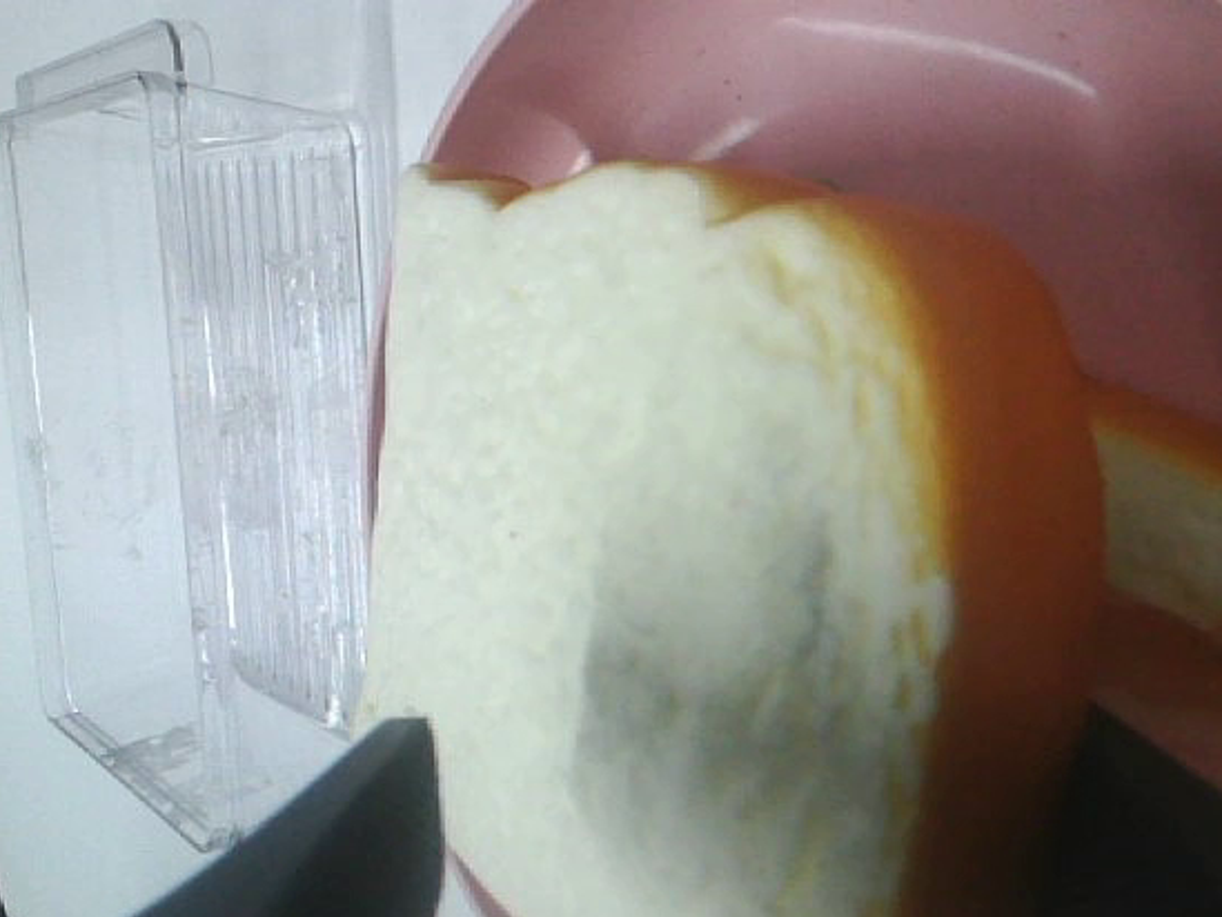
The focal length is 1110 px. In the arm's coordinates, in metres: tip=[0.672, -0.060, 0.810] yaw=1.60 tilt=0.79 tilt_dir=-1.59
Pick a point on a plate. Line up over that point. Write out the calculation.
Plate: pixel (1198, 176)
Spot straight below the gripper: (707, 782)
Error right in the image ≈ 0.018 m
Error up in the image ≈ 0.063 m
Image right, in the arm's axes = (cos(yaw), sin(yaw)) = (cos(1.60), sin(1.60)) = (-0.029, 1.000)
Image up, in the arm's axes = (-sin(yaw), cos(yaw)) = (-1.000, -0.029)
Move = error right · image right + error up · image up = 0.018 · (-0.029, 1.000) + 0.063 · (-1.000, -0.029) = (-0.064, 0.016) m
Goal = tip + move = (0.672, -0.060) + (-0.064, 0.016) = (0.608, -0.044) m
Distance to move = √((-0.064)² + 0.016²) = 0.066 m
Lined up to begin with (within 0.02 m)? 0.066 ≥ 0.02, so no
